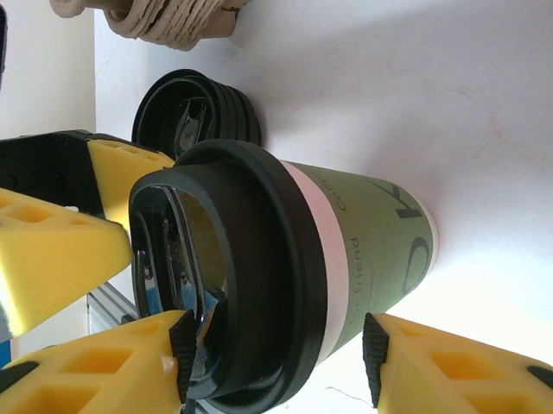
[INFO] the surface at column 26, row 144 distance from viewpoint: 16.7cm
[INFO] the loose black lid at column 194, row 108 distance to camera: 25.1cm
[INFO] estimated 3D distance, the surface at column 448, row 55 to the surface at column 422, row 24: 2.3cm
